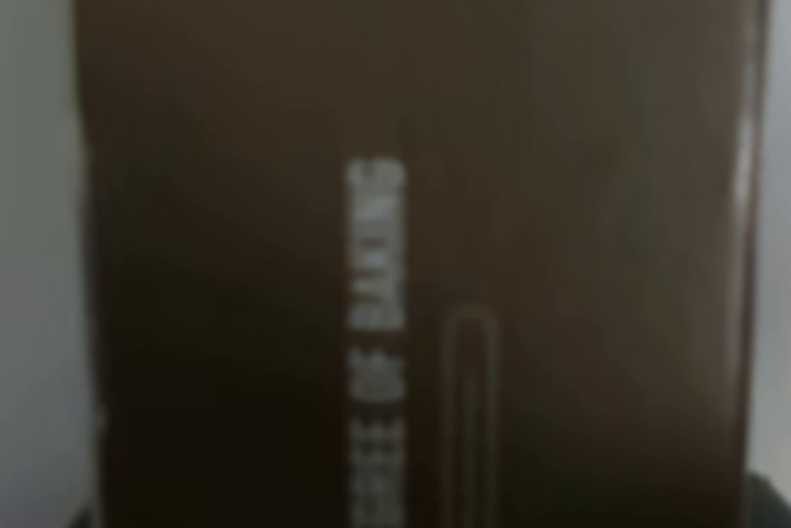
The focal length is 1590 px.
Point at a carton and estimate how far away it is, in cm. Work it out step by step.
Pixel: (420, 86)
Edges: (86, 191), (755, 191)
Size in the image = 755 - 86 = 669 px
Actual size ≈ 3.4 cm
Distance = focal length · actual size / size in the image = 1590 · 3.4 / 669 = 8.1 cm
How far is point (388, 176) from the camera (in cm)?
8.1
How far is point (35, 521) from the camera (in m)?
0.163
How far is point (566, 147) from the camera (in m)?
0.081
